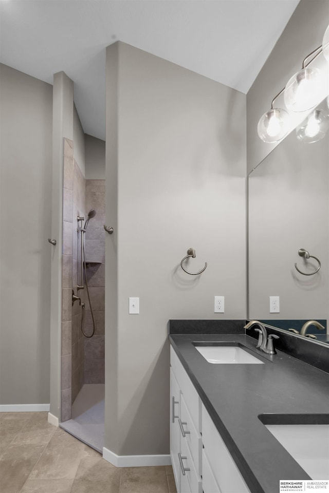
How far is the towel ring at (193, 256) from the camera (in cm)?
233.6
